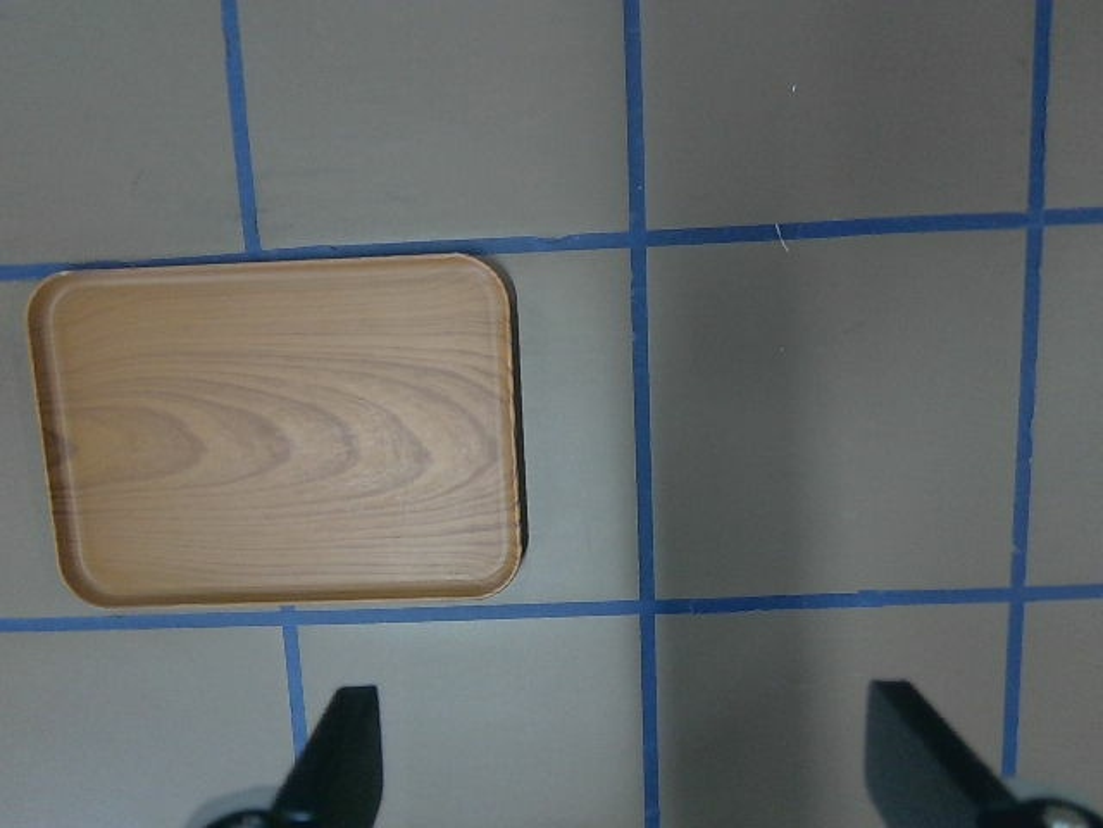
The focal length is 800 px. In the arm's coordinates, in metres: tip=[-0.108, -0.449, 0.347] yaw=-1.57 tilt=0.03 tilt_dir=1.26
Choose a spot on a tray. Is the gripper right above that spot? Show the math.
Tray: pixel (288, 432)
Where the gripper would land: (594, 447)
Error right in the picture ≈ -0.200 m
Error up in the picture ≈ 0.014 m
Picture right, in the arm's axes = (cos(yaw), sin(yaw)) = (cos(-1.57), sin(-1.57)) = (0.001, -1.000)
Picture up, in the arm's axes = (-sin(yaw), cos(yaw)) = (1.000, 0.001)
Move = error right × picture right + error up × picture up = -0.200 × (0.001, -1.000) + 0.014 × (1.000, 0.001) = (0.014, 0.200) m
Goal = tip + move = (-0.108, -0.449) + (0.014, 0.200) = (-0.094, -0.249) m
Distance to move = √(0.014² + 0.200²) = 0.200 m
Lined up (within 0.02 m)? 0.200 ≥ 0.02, so no
